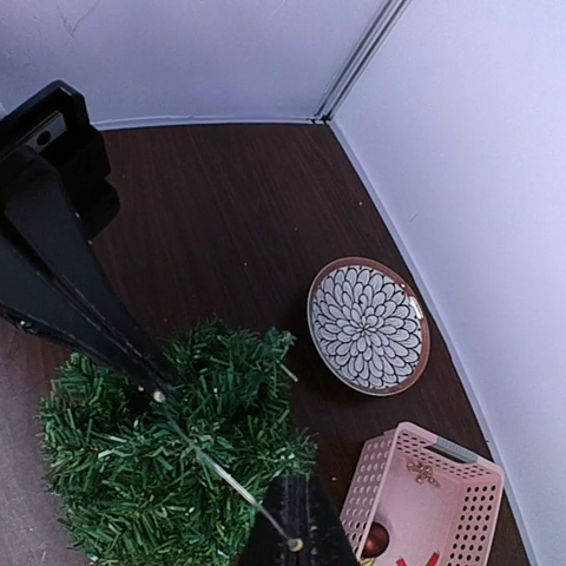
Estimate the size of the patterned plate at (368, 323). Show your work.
Actual span ≈ 20.5 cm
Edges: (335, 261), (400, 390)
Span in pixels = √((400 - 335)² + (390 - 261)²) = 144 px
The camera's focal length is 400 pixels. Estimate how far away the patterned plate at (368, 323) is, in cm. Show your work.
Distance from the camera = focal length · actual span / span in pixels = 400 · 20.5 / 144 = 56.9 cm
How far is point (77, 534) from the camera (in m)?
0.18
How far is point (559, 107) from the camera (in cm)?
42.2
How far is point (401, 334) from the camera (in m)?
0.59
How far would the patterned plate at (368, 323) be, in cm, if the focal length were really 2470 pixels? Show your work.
Distance from the camera = focal length · actual span / span in pixels = 2470 · 20.5 / 144 = 351.6 cm
